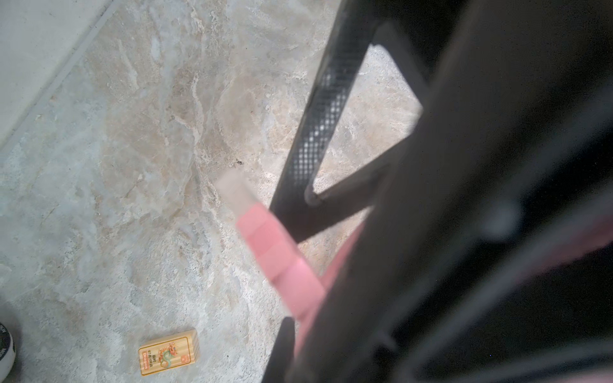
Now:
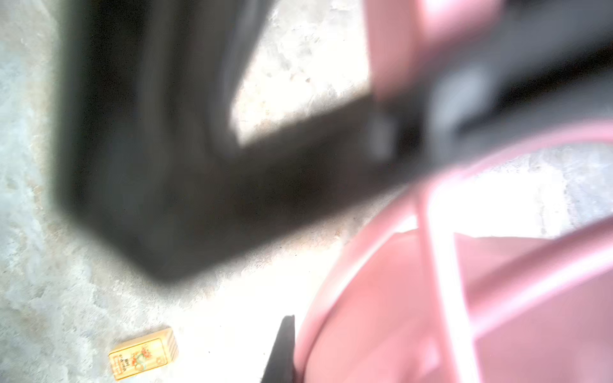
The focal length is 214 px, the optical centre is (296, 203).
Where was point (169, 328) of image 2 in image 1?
[193, 330]
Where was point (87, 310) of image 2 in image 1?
[123, 307]
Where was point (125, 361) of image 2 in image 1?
[153, 357]
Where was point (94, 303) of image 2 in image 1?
[130, 301]
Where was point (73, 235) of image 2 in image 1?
[122, 238]
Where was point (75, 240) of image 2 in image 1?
[122, 243]
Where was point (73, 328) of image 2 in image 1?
[108, 324]
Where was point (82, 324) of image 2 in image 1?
[117, 320]
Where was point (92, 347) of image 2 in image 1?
[122, 342]
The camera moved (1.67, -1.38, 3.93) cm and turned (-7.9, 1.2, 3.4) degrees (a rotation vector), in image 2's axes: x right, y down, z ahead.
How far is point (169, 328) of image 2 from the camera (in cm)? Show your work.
In image 1: (193, 330)
Lens distortion: small, but non-square pixels can throw off triangulation
Depth by eye ≈ 22.8 cm
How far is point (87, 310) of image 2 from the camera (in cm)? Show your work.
In image 1: (123, 307)
Lens distortion: small, but non-square pixels can throw off triangulation
Depth by eye ≈ 23.1 cm
